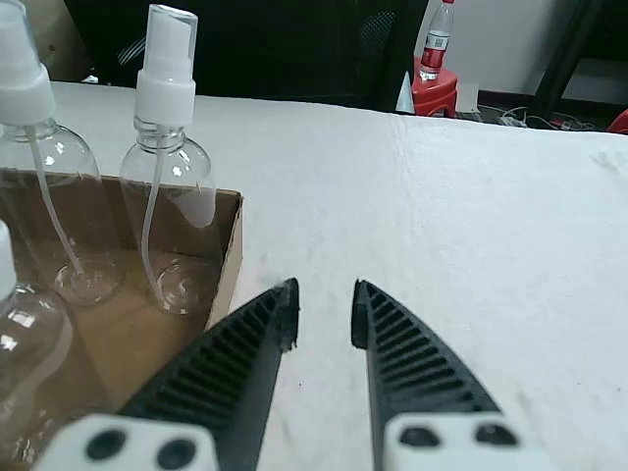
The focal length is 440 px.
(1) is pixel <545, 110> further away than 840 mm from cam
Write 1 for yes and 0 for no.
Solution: 1
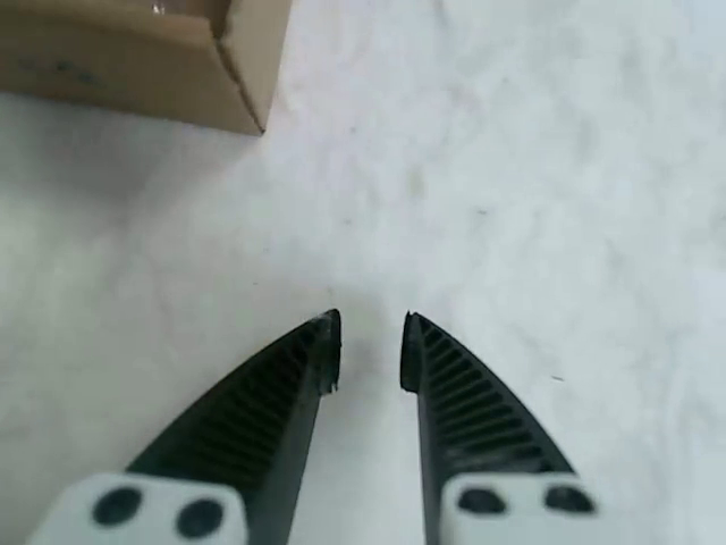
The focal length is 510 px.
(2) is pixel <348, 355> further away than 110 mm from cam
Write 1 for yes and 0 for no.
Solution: 1
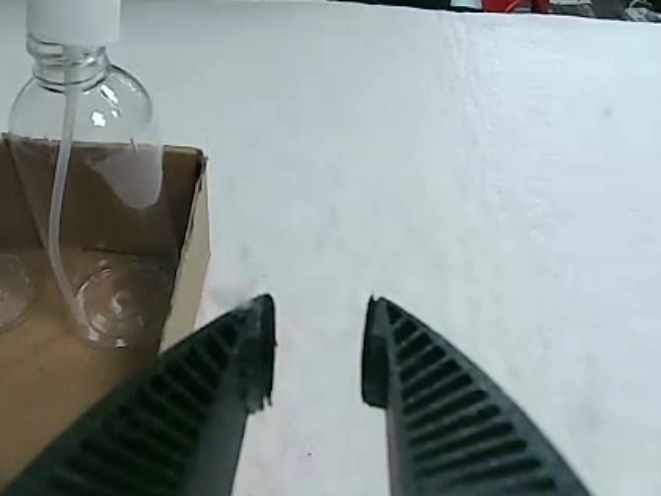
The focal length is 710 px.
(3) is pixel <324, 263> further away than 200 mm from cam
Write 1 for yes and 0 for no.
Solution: 1
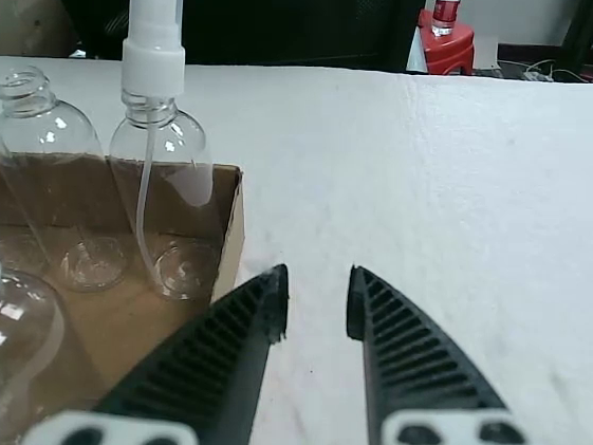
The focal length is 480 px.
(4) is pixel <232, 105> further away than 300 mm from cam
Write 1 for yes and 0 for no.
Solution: 1
